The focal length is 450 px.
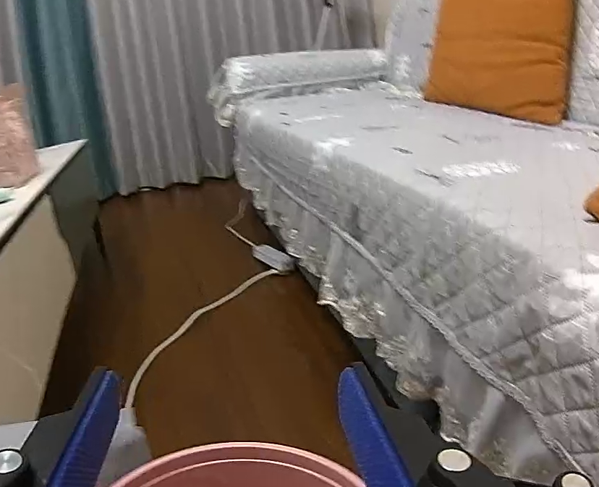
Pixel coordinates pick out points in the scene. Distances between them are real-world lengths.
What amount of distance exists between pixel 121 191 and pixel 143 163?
0.18 metres

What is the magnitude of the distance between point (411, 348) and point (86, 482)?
1.690 feet

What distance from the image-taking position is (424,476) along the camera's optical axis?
3.13 inches

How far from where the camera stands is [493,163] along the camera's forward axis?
599 millimetres

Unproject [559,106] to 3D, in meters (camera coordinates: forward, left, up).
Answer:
(0.890, -0.627, 0.323)

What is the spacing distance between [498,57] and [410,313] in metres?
0.81

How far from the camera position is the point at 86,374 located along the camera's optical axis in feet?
2.78

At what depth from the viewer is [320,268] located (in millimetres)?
899

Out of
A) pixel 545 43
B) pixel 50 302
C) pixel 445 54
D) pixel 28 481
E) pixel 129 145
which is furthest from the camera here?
pixel 129 145

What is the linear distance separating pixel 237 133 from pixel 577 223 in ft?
4.30

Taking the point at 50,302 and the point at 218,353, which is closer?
the point at 50,302

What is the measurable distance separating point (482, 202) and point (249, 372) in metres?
0.59

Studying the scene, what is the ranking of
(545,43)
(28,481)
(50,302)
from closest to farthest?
(28,481)
(50,302)
(545,43)

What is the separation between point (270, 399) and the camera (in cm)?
78.5

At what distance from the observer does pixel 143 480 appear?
12.51 inches

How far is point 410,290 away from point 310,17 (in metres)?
1.94

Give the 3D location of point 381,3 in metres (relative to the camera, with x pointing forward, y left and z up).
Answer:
(1.983, -0.451, 1.199)

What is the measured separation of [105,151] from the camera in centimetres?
198.4

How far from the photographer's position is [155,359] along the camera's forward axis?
0.90 meters

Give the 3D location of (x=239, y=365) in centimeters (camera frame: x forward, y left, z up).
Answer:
(88.2, 12.0, -24.9)

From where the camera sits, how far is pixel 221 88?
1626mm

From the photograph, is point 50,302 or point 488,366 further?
point 50,302
